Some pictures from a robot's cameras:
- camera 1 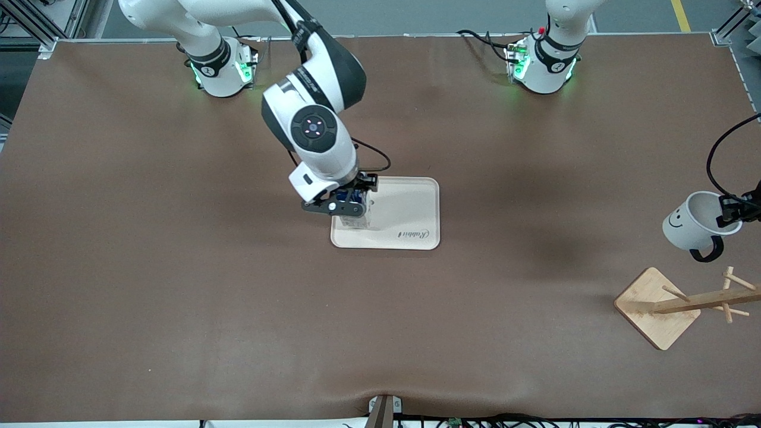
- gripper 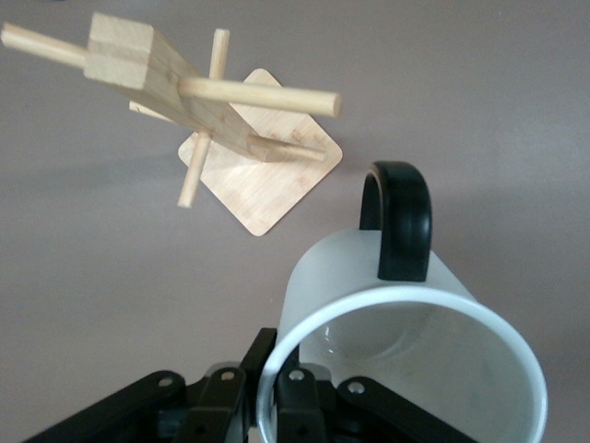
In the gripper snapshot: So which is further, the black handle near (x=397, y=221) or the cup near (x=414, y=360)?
My answer is the cup.

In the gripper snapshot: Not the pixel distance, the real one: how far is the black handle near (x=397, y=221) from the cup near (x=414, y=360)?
About 108 mm.

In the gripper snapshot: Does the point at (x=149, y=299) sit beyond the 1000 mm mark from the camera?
no

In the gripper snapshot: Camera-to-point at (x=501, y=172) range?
Depth: 461 mm.

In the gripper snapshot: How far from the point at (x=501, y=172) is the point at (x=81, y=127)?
~567 mm

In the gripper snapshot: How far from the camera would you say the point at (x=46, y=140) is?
It's about 493 mm away.

